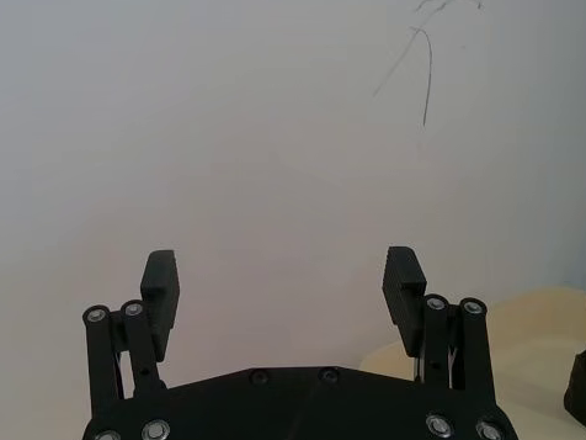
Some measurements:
From where the picture was taken, the spot at (225, 26) is about 44 cm away.
The estimated depth of the spot at (549, 276) from the camera is 83 cm.
The distance from the spot at (142, 157) to the spot at (559, 84) is 62 cm.
From the camera's viewpoint, the closer of the spot at (208, 319) and the spot at (559, 84) is the spot at (208, 319).
The spot at (142, 157) is at a depth of 43 cm.
The scene depth at the spot at (198, 186) is 46 cm.
